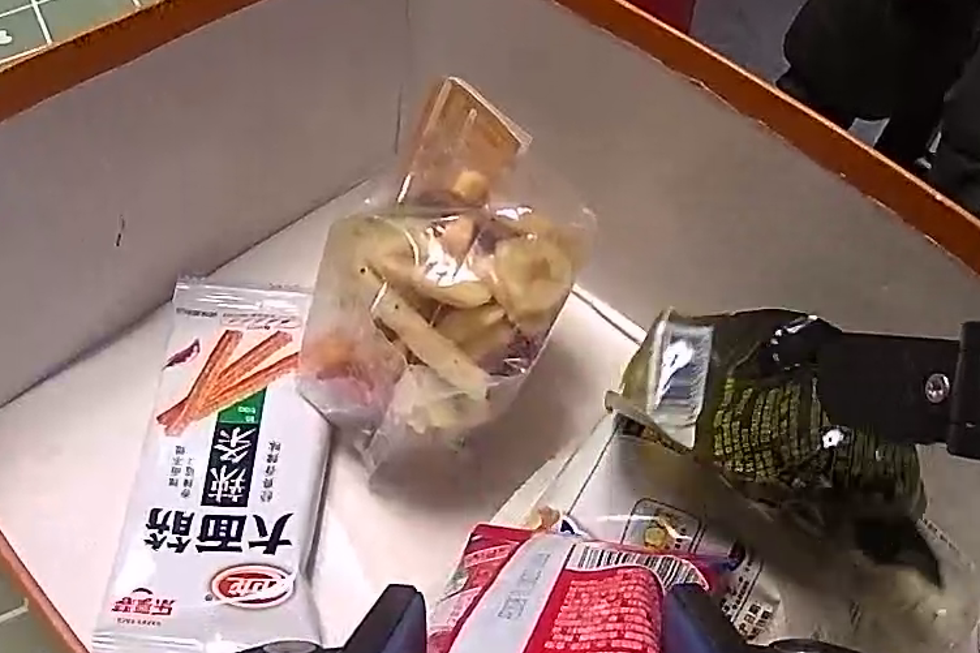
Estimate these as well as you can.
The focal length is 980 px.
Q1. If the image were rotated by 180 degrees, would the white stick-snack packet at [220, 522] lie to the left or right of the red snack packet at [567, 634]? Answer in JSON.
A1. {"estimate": "right"}

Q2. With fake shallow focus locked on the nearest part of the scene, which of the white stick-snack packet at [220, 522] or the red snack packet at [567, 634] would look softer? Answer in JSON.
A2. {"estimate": "the white stick-snack packet"}

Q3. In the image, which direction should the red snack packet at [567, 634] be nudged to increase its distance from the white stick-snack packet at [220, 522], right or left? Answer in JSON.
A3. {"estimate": "right"}

